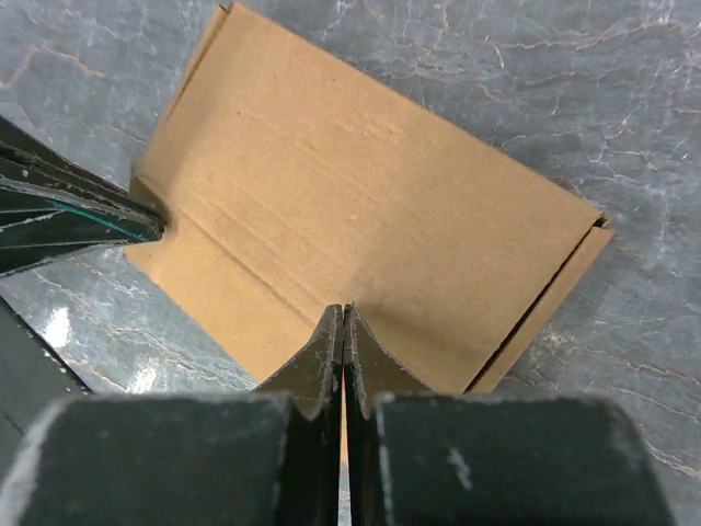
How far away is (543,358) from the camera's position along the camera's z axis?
0.610ft

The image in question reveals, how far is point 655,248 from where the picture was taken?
0.562ft

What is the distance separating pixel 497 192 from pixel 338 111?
6.7cm

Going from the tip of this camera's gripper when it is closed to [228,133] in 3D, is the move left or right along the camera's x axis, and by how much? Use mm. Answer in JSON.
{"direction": "left", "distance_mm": 49}

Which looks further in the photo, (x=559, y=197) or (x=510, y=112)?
(x=510, y=112)

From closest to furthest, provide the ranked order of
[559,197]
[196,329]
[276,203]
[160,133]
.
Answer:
1. [559,197]
2. [276,203]
3. [160,133]
4. [196,329]

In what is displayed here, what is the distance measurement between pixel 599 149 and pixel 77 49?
0.33m

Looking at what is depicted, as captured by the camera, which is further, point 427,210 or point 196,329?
point 196,329

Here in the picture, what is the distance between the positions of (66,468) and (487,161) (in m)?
0.14

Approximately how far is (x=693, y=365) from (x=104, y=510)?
0.21 m

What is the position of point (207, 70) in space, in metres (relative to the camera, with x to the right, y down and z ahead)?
(-0.062, -0.085, 0.186)

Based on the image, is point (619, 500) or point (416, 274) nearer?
point (619, 500)

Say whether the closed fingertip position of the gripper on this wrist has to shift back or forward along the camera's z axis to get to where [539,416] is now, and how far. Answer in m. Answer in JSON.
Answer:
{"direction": "back", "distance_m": 0.116}

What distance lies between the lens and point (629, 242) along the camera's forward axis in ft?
0.57

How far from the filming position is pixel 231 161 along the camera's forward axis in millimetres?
180

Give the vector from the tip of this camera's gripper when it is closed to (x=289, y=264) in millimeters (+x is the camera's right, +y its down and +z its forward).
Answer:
(-21, -18, 19)

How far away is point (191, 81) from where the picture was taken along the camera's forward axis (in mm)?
189

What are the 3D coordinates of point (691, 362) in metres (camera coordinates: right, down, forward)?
(0.135, 0.039, 0.167)

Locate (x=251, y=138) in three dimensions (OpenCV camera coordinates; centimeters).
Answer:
(-4.0, -5.2, 17.7)

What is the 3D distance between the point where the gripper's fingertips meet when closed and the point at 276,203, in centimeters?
5.5

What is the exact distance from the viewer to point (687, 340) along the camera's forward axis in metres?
0.17

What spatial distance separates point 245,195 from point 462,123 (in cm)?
10.5

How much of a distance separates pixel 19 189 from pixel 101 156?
14.4cm

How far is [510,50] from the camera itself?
7.54 inches

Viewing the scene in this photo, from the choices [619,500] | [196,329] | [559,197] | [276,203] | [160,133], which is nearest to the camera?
[619,500]

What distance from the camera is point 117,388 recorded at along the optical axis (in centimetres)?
27.5

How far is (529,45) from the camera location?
0.619 feet
